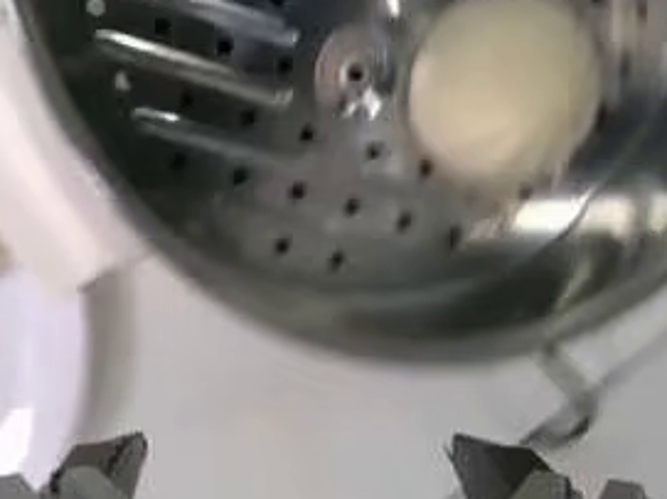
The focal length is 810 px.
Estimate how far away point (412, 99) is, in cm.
32.1
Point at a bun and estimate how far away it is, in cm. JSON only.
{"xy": [505, 84], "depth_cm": 29.4}
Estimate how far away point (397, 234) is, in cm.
33.7
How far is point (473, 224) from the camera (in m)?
0.343
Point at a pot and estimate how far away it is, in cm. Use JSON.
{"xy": [207, 178], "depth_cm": 31.4}
